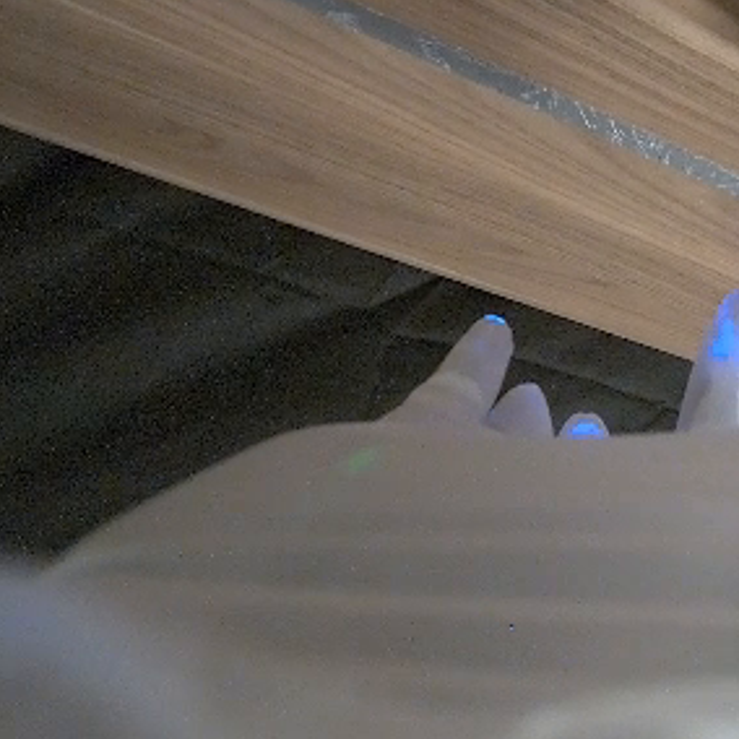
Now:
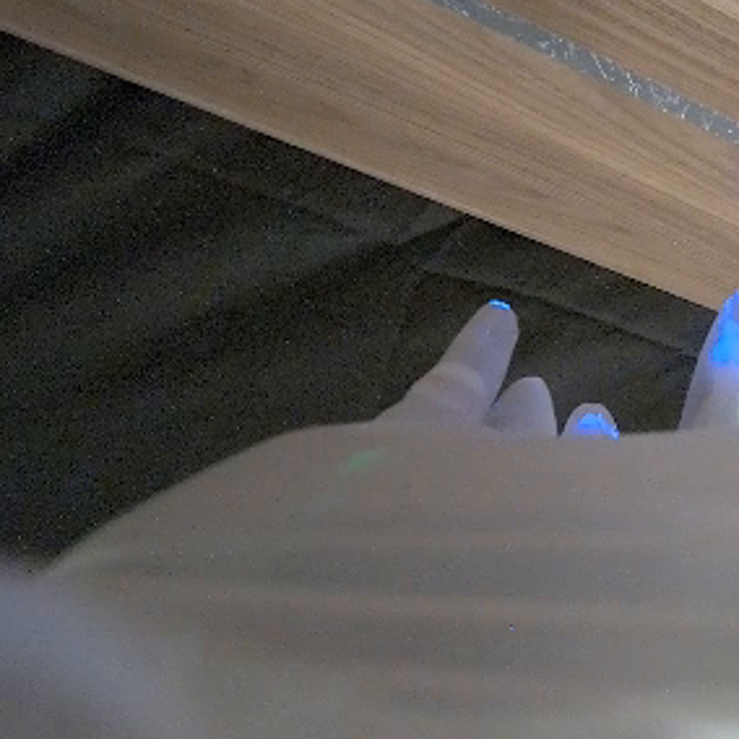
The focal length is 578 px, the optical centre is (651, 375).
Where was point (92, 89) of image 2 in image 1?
[31, 165]
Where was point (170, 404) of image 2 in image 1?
[113, 491]
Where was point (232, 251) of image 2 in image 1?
[188, 322]
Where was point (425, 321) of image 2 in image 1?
[397, 386]
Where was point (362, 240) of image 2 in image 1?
[330, 306]
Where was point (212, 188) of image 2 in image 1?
[166, 259]
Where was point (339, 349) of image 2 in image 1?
[305, 421]
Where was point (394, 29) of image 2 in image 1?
[371, 86]
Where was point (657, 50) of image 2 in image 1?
[641, 96]
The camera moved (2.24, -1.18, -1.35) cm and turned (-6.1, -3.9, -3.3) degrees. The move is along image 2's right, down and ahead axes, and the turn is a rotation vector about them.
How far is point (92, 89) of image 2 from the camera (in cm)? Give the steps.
Match in image 1: (31, 165)
Lens distortion: small, but non-square pixels can throw off triangulation
Estimated depth: about 47.4 cm
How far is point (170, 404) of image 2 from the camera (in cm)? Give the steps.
Match in image 1: (113, 491)
Lens distortion: small, but non-square pixels can throw off triangulation
Estimated depth: about 46.7 cm
